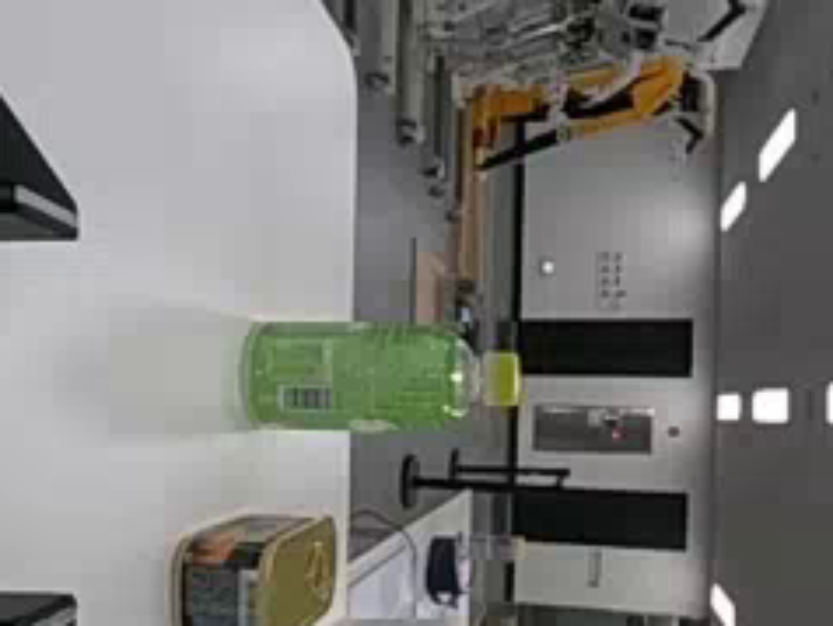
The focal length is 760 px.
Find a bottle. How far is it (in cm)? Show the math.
Pixel: (348, 375)
Edge pixels: (243, 377), (519, 377)
Apparent size = 519 - 243 = 276 px
Real size ≈ 15.2 cm
Distance = focal length · real size / apparent size = 760 · 15.2 / 276 = 41.9 cm
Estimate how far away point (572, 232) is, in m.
9.428
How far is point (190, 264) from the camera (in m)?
0.364
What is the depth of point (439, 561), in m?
1.533
